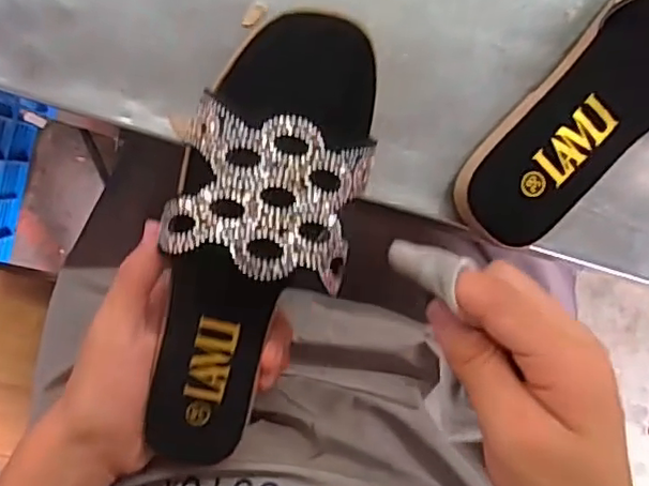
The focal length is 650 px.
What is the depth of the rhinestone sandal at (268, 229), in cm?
31.1
